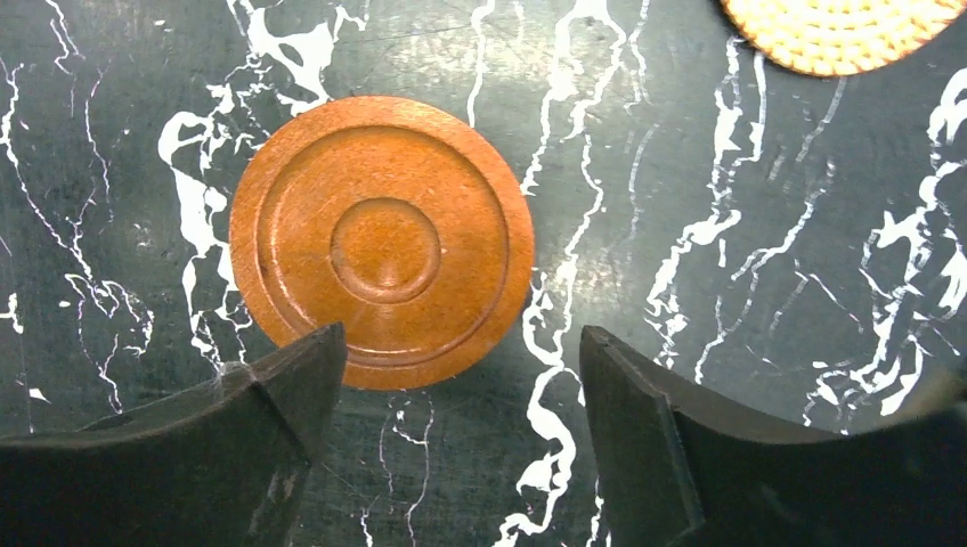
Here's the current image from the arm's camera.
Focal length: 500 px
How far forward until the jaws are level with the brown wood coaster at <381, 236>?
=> 48 millimetres
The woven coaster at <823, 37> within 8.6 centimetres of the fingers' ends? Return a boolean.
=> false
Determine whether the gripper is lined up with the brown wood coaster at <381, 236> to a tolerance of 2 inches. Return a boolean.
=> true
